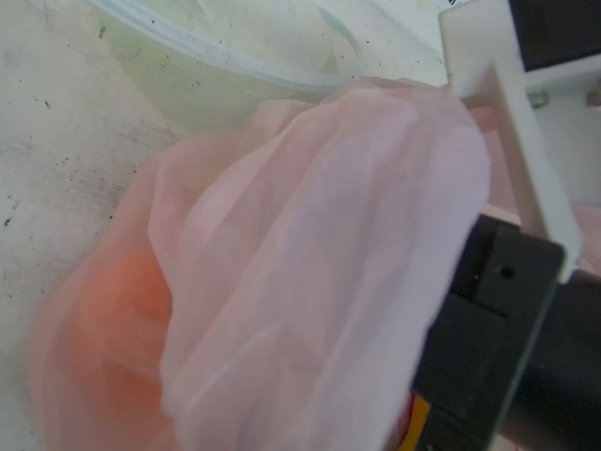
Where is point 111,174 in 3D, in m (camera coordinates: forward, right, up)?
(0.147, -0.090, 0.023)

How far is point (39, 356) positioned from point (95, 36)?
145mm

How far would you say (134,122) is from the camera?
0.159 meters

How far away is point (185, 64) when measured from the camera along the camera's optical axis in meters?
0.186

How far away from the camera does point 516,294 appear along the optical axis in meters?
0.091

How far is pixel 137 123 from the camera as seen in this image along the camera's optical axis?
6.28 inches

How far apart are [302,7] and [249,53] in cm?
8.5

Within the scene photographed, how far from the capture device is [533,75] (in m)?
0.122

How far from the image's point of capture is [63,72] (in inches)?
5.50

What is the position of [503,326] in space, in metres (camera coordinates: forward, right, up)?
(0.091, 0.045, -0.021)

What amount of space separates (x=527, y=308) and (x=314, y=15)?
266 millimetres

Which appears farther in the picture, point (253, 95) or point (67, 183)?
point (253, 95)

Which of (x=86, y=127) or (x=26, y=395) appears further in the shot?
(x=86, y=127)

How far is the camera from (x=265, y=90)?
22.3 centimetres

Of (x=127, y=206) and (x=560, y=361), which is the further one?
(x=127, y=206)

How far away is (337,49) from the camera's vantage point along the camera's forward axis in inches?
11.33

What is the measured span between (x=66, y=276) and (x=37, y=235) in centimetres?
2.0
